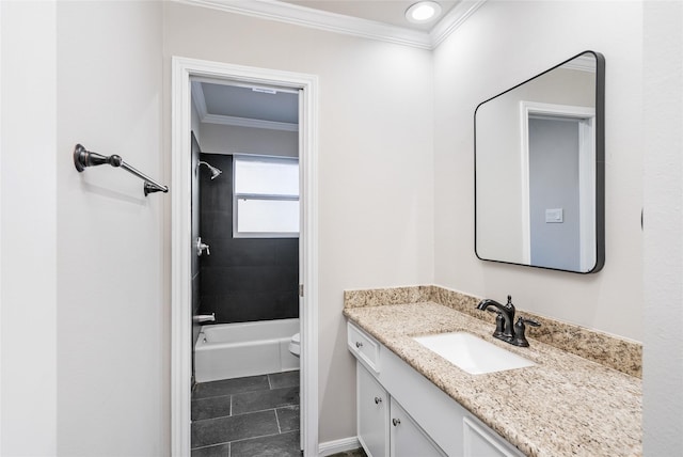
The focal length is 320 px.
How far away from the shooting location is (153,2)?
1.40 meters

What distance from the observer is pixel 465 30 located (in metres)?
1.75

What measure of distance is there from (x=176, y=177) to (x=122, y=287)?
744 millimetres

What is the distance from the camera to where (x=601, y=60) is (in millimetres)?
1076

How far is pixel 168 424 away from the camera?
5.24 feet

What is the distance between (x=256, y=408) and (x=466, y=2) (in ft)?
9.50

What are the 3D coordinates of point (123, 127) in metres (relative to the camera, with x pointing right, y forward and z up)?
(-0.71, 1.03, 0.33)

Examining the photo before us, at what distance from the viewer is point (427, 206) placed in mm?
2035

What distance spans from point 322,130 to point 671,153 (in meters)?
1.61

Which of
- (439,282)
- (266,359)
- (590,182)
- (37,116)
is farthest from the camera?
(266,359)

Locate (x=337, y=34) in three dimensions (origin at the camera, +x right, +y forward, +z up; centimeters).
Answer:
(-2, 186, 113)

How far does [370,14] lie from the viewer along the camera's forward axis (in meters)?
1.80

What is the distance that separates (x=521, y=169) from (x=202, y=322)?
3088 millimetres

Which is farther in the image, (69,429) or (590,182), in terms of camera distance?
(590,182)

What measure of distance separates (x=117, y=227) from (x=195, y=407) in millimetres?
1933

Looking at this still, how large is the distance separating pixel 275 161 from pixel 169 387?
8.70 feet

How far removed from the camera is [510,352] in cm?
122

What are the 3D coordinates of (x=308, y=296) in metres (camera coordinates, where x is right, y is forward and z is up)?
(-0.18, 1.80, -0.38)

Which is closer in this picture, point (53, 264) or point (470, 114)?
point (53, 264)

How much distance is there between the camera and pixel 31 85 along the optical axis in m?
0.57

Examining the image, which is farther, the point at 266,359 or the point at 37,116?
the point at 266,359

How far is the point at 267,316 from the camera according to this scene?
3529mm

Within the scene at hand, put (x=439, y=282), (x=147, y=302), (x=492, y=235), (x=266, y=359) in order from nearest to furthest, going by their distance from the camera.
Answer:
(x=147, y=302)
(x=492, y=235)
(x=439, y=282)
(x=266, y=359)
